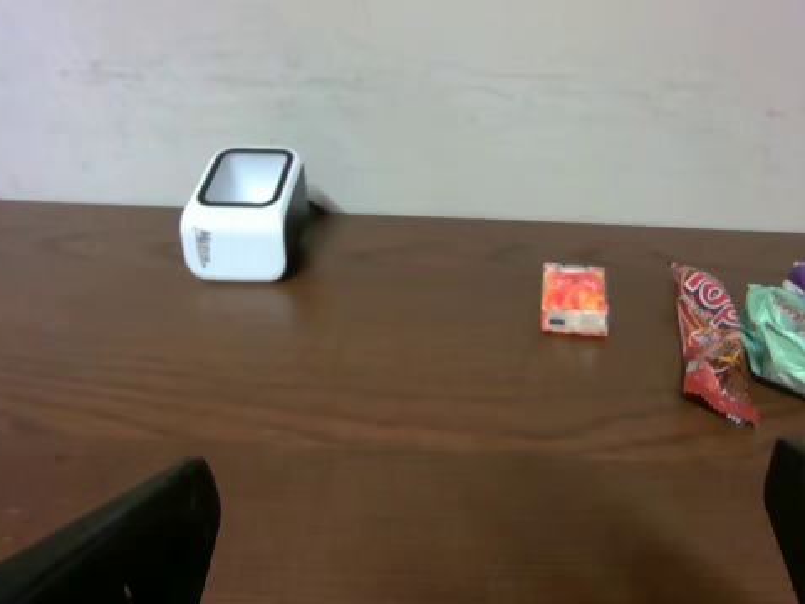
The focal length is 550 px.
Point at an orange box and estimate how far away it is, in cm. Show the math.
Location: (576, 286)
Opposite edges: (541, 297), (605, 301)
Size in pixels = √((605 − 541)² + (301 − 297)²) = 64 px
Actual size ≈ 5.0 cm
Distance = focal length × actual size / size in pixels = 550 × 5.0 / 64 = 43.0 cm
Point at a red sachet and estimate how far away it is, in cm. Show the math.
Location: (713, 353)
Opposite edges: (682, 350), (740, 338)
Size in pixels = √((740 − 682)² + (350 − 338)²) = 59 px
Actual size ≈ 4.0 cm
Distance = focal length × actual size / size in pixels = 550 × 4.0 / 59 = 37.3 cm
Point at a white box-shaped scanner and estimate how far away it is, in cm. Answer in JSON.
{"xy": [247, 207], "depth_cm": 45.6}
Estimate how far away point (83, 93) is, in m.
0.56
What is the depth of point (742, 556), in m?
0.27
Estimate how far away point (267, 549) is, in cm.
26.2
